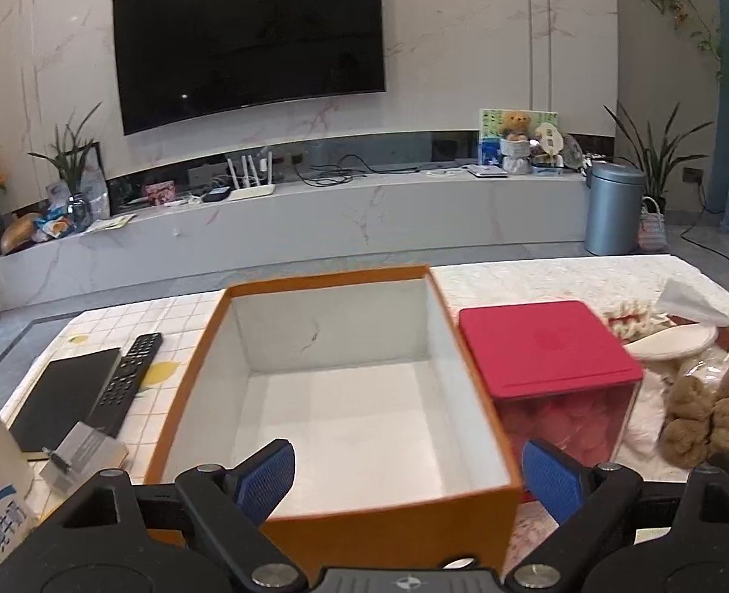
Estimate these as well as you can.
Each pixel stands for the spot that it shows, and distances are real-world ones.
I'm wondering how far the spot at pixel (145, 91) is from the spot at pixel (192, 303). 57.8 in
Distance from the spot at pixel (341, 289) to the spot at pixel (317, 353)? 3.1 in
Is the spot at pixel (145, 91) nearer to the point the photo was taken from than the spot at pixel (192, 303)? Return a boolean. false
How far away from the viewer does the spot at pixel (317, 353) sit? 18.7 in
what's the real distance the spot at pixel (422, 375) to the spot at pixel (695, 424) 10.9 in
The spot at pixel (422, 375) or the spot at pixel (695, 424), farther from camera? the spot at pixel (422, 375)
Depth reading at the spot at pixel (341, 289)? 17.5 in
Tell me the distance from the viewpoint to the spot at pixel (399, 242). 72.3 in
